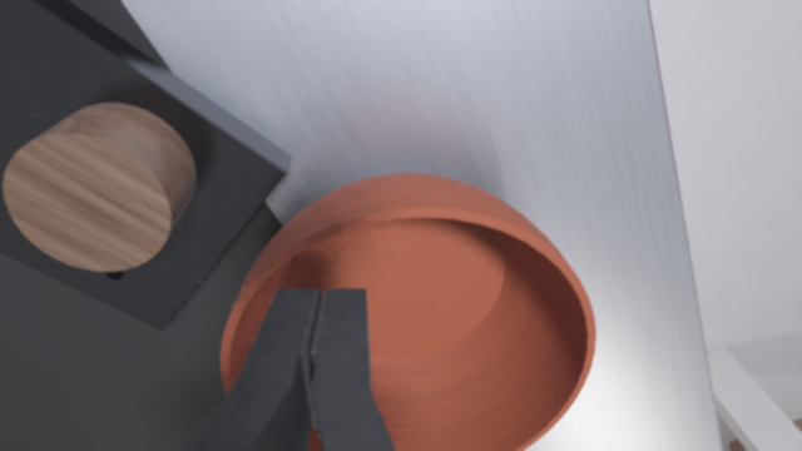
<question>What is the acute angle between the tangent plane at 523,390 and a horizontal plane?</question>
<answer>approximately 81 degrees</answer>
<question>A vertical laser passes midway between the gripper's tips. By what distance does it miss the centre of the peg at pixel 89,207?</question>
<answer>approximately 0.068 m</answer>
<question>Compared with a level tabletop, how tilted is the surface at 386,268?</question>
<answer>approximately 0 degrees</answer>
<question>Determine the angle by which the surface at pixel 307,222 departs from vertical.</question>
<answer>approximately 4 degrees</answer>
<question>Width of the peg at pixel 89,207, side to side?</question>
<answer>approximately 0.044 m</answer>
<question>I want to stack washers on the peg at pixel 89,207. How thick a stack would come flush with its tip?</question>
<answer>approximately 0.028 m</answer>
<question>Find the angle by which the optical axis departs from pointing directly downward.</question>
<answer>approximately 30 degrees</answer>
